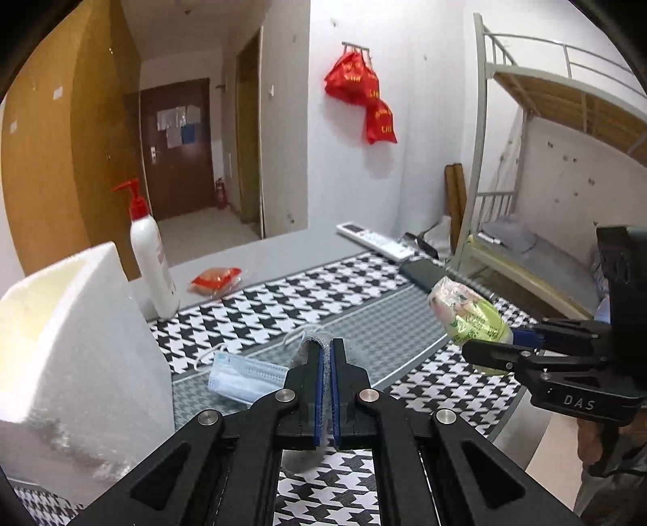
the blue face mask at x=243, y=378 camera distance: 20.5 centimeters
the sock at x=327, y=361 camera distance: 10.5 centimeters
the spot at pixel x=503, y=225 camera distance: 128.7 centimeters
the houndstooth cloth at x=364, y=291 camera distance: 37.7 centimeters
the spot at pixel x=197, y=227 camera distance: 273.3 centimeters
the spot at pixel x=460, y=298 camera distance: 16.7 centimeters
